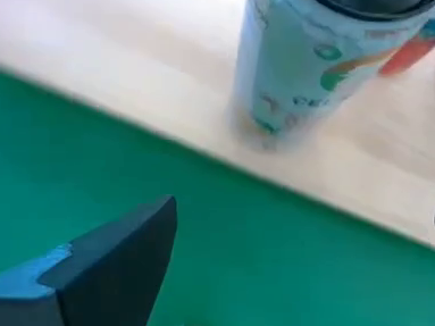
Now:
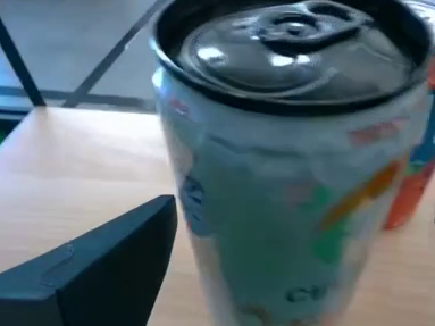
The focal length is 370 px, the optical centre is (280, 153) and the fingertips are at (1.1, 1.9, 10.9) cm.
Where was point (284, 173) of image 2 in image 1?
[320, 36]
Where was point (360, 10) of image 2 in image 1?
out of view
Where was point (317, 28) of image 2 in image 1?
out of view
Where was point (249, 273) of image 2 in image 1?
[271, 77]
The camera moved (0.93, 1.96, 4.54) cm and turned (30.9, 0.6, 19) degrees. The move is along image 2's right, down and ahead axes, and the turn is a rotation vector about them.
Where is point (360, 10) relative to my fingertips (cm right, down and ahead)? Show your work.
In image 1: out of view, so can't triangulate
Depth ~ 12.3 cm
Right of the camera = (x - centre x) * depth / focal length = (360 - 280) * 12.3 / 370 = 2.7 cm
Down from the camera = (y - centre y) * depth / focal length = (10 - 153) * 12.3 / 370 = -4.8 cm
Offset = (right, down, depth) - fingertips = (2.7, -4.8, 12.3) - (1.1, 1.9, 10.9) = (1.6, -6.7, 1.4) cm
Between the fingers? no
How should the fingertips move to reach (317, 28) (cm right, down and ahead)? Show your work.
In image 1: out of view, so can't triangulate
Depth ~ 11.0 cm
Right of the camera = (x - centre x) * depth / focal length = (317 - 280) * 11.0 / 370 = 1.1 cm
Down from the camera = (y - centre y) * depth / focal length = (28 - 153) * 11.0 / 370 = -3.7 cm
Offset = (right, down, depth) - fingertips = (1.1, -3.7, 11.0) - (1.1, 1.9, 10.9) = (0.0, -5.6, 0.1) cm
Between the fingers? no
